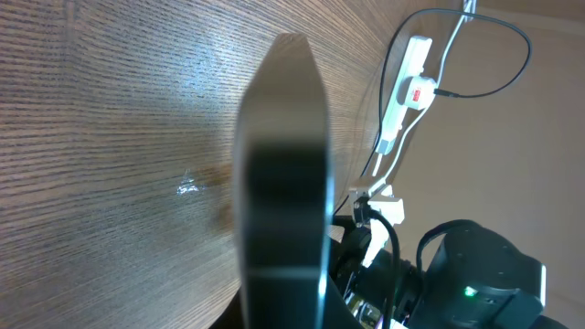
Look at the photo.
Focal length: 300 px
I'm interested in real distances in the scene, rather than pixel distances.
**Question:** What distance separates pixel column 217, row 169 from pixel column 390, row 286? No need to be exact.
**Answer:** About 8 in.

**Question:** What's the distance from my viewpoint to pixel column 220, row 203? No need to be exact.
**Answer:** About 9 in.

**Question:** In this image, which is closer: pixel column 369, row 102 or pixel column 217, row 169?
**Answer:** Pixel column 217, row 169.

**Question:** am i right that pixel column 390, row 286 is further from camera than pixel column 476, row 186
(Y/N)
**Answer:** N.

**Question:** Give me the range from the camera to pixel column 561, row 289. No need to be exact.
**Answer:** About 30 in.

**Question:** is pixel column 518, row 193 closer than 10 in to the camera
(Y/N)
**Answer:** N.

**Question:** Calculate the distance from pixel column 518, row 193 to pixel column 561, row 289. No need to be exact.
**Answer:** About 11 in.

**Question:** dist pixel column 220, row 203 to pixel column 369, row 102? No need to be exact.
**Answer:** About 11 in.

